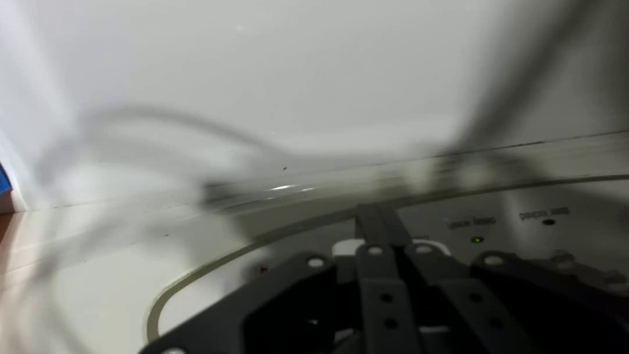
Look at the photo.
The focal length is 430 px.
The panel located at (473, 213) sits 22.1 cm from the camera.
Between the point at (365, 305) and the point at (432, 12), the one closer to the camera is the point at (365, 305).
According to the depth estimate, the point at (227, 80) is 20.9 cm from the camera.
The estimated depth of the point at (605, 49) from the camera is 22.2 cm.
